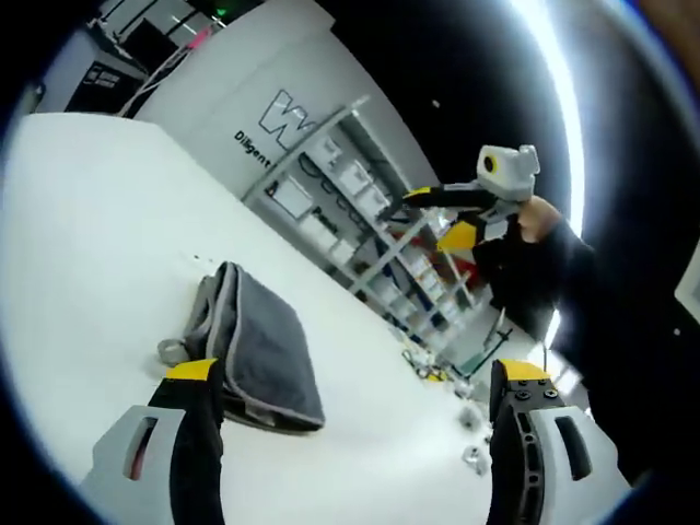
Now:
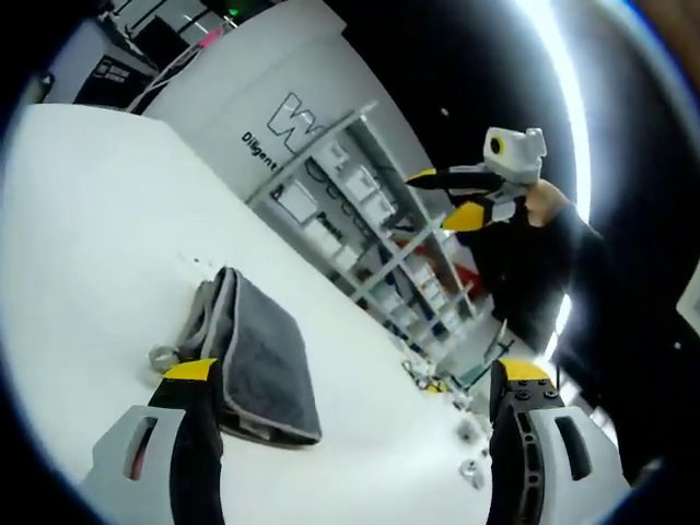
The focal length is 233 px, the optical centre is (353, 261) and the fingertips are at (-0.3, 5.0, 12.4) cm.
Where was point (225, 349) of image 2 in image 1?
[229, 339]
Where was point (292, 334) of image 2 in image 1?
[293, 325]
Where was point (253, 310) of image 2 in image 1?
[254, 302]
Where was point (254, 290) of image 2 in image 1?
[255, 284]
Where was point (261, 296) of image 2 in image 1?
[262, 290]
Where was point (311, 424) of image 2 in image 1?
[313, 410]
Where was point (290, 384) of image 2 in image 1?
[292, 371]
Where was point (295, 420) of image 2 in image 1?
[298, 405]
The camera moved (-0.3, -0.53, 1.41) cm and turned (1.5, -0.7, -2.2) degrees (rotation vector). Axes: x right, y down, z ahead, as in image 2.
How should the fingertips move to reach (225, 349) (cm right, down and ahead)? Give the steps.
In image 1: (229, 339)
Lens distortion: too large to triangulate
Estimated depth ≈ 17.9 cm
Right of the camera ≈ -11.8 cm
Down from the camera ≈ 8.1 cm
Offset = (right, down, depth) − fingertips = (-11.8, 8.1, 17.9) − (-0.3, 5.0, 12.4) = (-11.5, 3.1, 5.5) cm
Between the fingers? no
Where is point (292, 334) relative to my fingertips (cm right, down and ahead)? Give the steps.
In image 1: (293, 325)
Lens distortion: small
Corrected for the turn = (293, 325) rotated by (-1.5, 0.7, 2.2) degrees = (293, 329)
Parallax in y = 329 − 334 = -5 px, too small to triangulate
Estimated depth ≈ 31.3 cm
Right of the camera ≈ -8.7 cm
Down from the camera ≈ 10.4 cm
Offset = (right, down, depth) − fingertips = (-8.7, 10.4, 31.3) − (-0.3, 5.0, 12.4) = (-8.4, 5.4, 18.9) cm
Between the fingers? no
